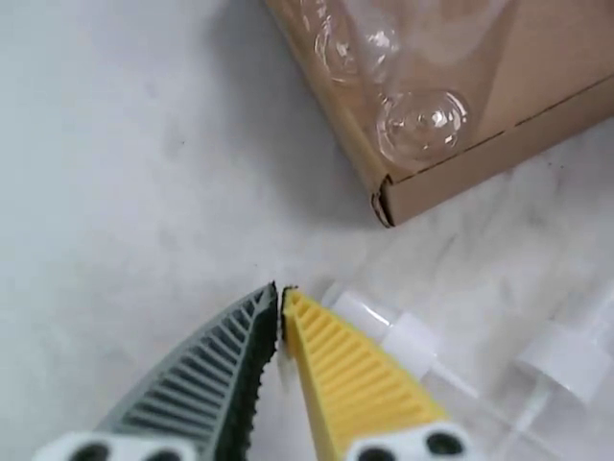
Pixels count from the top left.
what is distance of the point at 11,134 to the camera 233 millimeters
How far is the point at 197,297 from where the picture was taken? 183 millimeters
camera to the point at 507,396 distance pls 148 millimeters
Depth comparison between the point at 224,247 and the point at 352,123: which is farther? The point at 224,247
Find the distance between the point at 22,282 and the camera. 205 millimeters
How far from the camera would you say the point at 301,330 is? 113 millimeters
